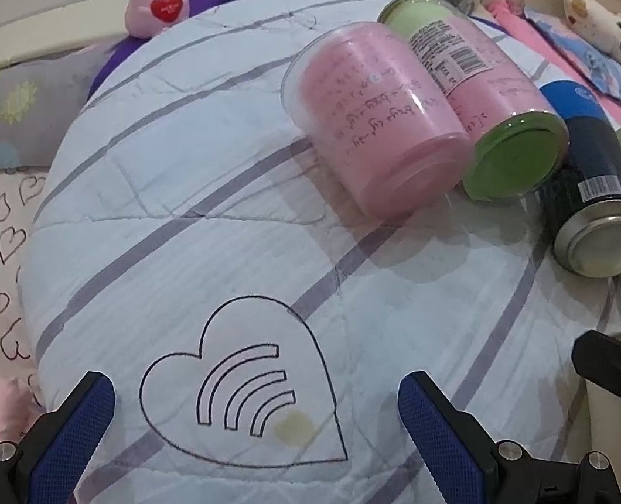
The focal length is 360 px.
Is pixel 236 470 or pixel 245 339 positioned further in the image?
pixel 245 339

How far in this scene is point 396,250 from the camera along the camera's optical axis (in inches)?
5.90

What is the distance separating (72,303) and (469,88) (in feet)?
0.635

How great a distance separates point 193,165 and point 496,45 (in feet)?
0.578

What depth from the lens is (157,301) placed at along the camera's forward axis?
0.402 ft

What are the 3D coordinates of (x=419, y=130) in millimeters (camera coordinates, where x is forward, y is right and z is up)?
(119, 40, 43)

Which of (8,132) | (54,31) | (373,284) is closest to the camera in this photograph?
(373,284)

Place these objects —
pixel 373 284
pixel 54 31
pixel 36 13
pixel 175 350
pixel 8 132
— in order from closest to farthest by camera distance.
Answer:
pixel 175 350
pixel 373 284
pixel 8 132
pixel 54 31
pixel 36 13

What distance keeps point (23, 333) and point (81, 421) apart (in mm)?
612

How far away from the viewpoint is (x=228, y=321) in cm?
12.3

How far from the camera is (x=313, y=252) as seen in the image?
0.143 m

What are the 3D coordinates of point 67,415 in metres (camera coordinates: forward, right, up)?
(0.071, -0.062, -0.043)

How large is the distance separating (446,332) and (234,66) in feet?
0.646

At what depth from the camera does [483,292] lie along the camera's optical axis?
146 mm

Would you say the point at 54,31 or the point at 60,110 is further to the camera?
the point at 54,31

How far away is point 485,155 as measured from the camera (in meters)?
0.143

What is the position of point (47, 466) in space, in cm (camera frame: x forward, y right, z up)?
(5.4, -5.7, -4.8)

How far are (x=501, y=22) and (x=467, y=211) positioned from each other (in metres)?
1.073

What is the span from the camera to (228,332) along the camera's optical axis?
12.1 cm

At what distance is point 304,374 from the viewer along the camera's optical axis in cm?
11.7

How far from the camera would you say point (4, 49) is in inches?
27.26

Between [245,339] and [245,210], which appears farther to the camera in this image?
[245,210]

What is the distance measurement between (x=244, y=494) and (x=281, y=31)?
0.291 m
